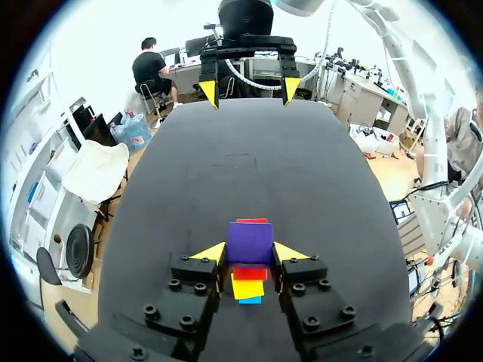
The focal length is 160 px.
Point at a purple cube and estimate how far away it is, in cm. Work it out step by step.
Pixel: (250, 241)
Edges: (227, 243), (273, 244)
Size in pixels = √((273 − 227)² + (244 − 243)²) = 46 px
True size ≈ 3.0 cm
Distance from the camera = focal length × true size / size in pixels = 160 × 3.0 / 46 = 10.4 cm
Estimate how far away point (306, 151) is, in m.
0.398
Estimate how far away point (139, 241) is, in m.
0.249
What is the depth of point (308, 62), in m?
1.712
